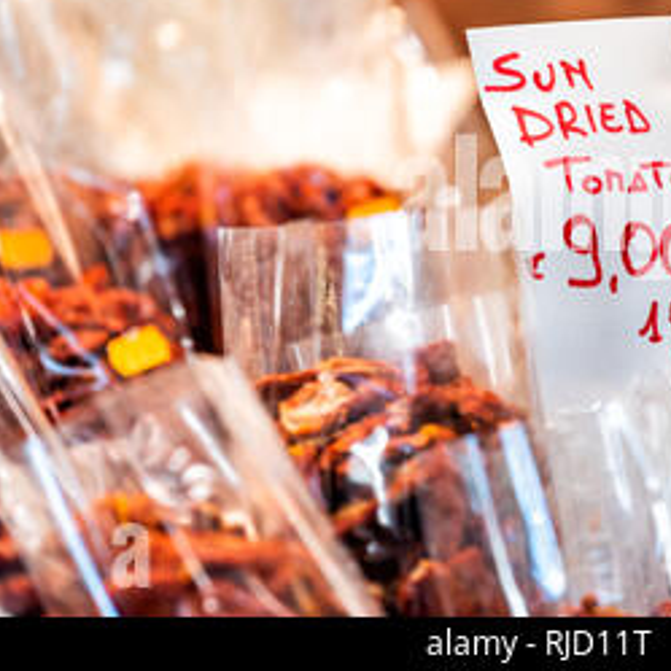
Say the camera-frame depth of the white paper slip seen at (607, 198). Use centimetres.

roughly 77.5 centimetres

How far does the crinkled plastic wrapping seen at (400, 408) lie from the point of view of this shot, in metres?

roughly 0.706 metres

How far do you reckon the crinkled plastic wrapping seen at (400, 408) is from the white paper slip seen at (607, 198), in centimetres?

roughly 12.1 centimetres

